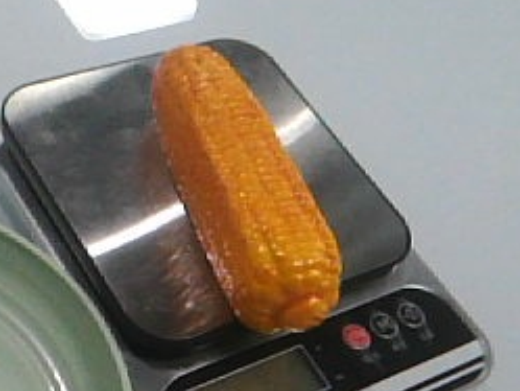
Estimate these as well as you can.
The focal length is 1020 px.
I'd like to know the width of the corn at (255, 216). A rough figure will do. Just about 4 centimeters.
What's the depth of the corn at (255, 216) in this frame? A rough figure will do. About 36 centimeters from the camera.
